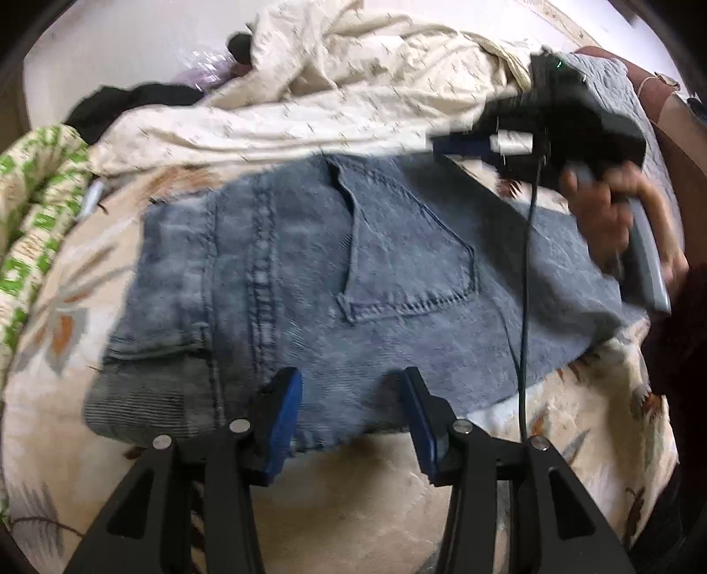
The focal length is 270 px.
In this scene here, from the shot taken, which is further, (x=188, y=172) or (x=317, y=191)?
(x=188, y=172)

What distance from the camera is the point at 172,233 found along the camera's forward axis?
0.146 metres

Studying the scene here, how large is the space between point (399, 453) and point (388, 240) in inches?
4.75

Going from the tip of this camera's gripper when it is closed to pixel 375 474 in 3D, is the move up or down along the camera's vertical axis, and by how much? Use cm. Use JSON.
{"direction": "down", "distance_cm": 4.9}

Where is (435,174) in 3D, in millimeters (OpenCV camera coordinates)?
(70, -106, 197)

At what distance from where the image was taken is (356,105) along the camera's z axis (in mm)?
328

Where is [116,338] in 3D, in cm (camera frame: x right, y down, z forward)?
(-13.3, 2.0, 11.2)

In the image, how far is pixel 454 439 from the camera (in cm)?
7.1

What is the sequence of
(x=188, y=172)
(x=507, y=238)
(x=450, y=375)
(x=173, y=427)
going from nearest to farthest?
(x=173, y=427) → (x=450, y=375) → (x=507, y=238) → (x=188, y=172)

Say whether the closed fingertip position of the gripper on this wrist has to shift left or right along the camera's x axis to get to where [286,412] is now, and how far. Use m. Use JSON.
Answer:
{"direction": "left", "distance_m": 0.021}

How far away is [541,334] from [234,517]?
0.661ft

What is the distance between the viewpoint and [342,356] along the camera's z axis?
13.0 cm

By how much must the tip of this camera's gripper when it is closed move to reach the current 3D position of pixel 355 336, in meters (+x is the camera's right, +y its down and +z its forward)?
(0.003, -0.019, 0.005)

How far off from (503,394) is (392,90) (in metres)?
0.429

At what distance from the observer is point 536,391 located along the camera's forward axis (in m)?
0.150

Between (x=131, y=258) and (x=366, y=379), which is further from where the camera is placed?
(x=131, y=258)

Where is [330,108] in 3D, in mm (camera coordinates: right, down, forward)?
(-28, -285, 321)

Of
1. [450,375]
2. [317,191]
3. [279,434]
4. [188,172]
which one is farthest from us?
[188,172]

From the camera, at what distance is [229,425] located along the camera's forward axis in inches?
2.87

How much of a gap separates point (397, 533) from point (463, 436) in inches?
2.96

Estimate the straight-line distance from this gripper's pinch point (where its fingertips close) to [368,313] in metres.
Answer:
0.033

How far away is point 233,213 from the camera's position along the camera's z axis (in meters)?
0.155

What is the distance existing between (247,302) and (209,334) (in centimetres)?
2.6

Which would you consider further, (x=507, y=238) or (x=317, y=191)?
(x=507, y=238)

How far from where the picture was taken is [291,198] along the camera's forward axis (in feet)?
0.526

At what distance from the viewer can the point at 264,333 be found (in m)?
0.127

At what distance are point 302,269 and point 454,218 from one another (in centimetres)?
11.9
